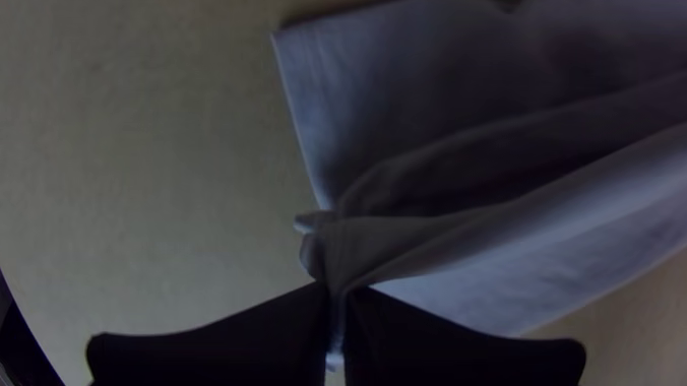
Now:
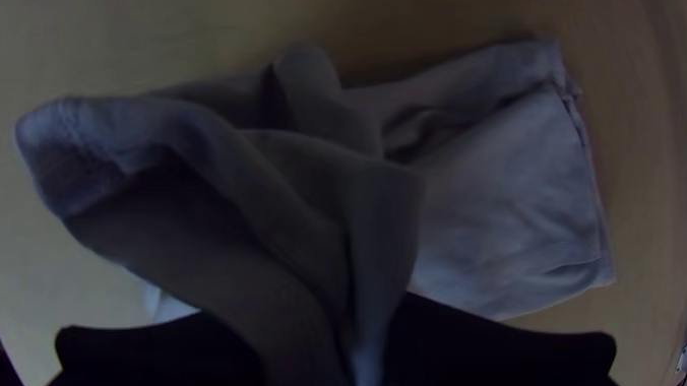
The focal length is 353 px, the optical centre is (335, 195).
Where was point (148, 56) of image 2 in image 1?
out of view
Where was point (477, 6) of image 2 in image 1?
out of view
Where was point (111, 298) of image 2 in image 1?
[194, 262]
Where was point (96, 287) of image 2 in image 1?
[169, 251]
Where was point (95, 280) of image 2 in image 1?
[167, 240]
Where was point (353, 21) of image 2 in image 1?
out of view
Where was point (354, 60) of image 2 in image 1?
out of view
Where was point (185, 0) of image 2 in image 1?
out of view
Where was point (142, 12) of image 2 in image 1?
out of view
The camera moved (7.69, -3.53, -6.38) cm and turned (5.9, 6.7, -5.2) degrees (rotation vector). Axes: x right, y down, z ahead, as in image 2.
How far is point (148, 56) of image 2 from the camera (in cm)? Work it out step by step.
Same point in image 1: out of view, so can't triangulate
Estimated depth ≈ 21.6 cm
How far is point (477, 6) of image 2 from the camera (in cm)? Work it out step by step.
Same point in image 1: out of view, so can't triangulate
Estimated depth ≈ 24.1 cm
